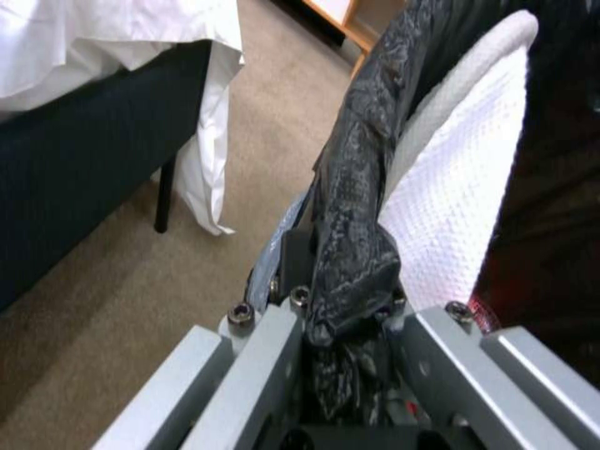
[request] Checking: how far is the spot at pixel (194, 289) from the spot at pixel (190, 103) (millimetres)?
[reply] 275 mm.
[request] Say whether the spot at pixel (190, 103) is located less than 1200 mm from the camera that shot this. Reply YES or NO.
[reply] YES.
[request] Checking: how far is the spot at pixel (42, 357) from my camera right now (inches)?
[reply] 17.8 in.
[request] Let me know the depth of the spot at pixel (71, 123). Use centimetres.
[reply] 28.9 cm.
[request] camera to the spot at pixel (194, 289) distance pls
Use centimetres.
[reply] 61.5 cm.
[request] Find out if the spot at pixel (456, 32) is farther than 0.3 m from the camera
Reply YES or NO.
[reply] NO.
